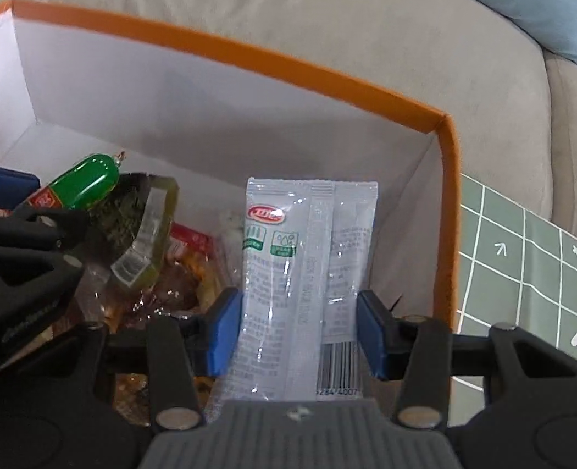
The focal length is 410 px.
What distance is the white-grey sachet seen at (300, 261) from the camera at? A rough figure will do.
16 centimeters.
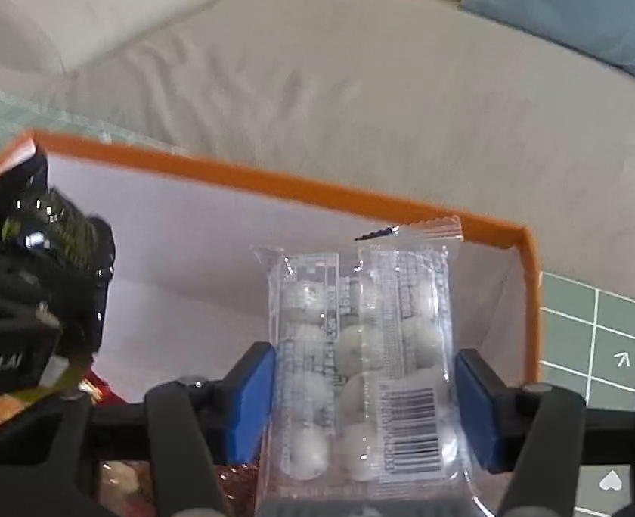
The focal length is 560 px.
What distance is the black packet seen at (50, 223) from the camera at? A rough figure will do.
19 centimeters.
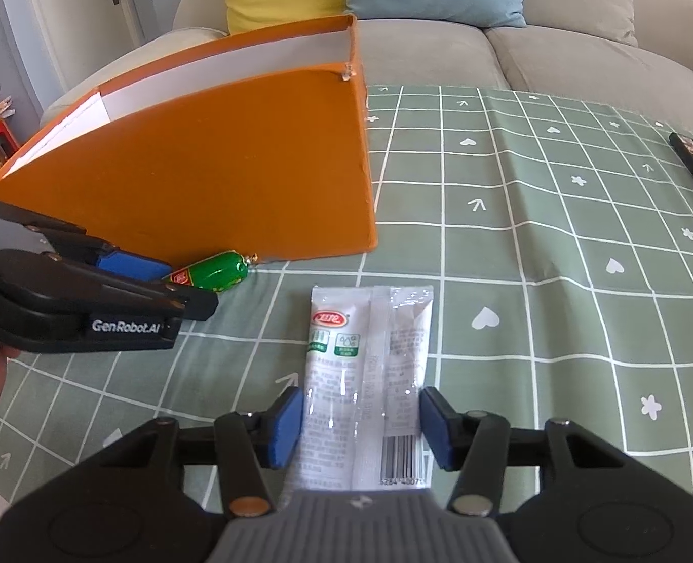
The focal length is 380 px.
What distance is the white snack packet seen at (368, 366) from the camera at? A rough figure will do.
16 centimeters.
